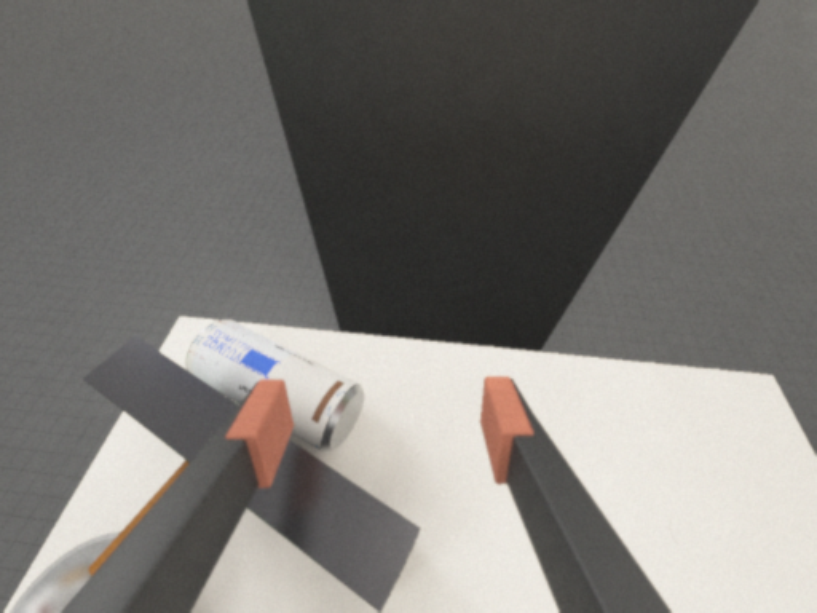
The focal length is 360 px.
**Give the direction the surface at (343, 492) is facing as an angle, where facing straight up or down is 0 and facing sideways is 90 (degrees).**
0

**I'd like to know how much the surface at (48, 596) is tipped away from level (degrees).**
55

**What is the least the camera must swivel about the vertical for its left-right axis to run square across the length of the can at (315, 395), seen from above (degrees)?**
63

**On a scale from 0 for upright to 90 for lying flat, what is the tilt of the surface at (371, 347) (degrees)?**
90

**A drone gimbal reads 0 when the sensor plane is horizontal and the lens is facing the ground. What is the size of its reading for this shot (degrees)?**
36

